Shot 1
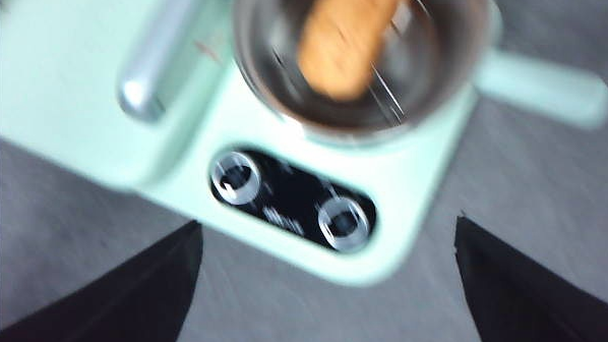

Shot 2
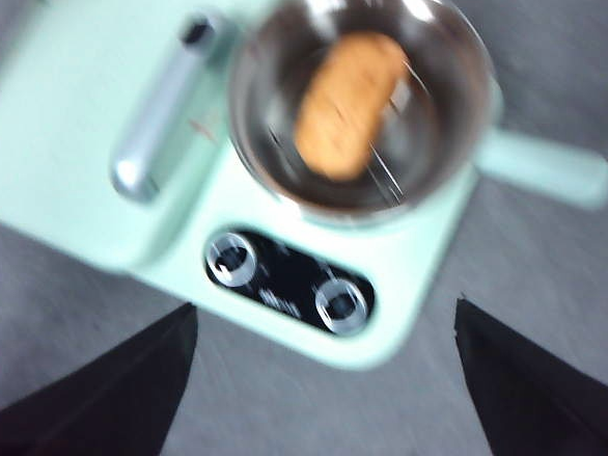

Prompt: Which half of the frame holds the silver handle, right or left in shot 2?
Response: left

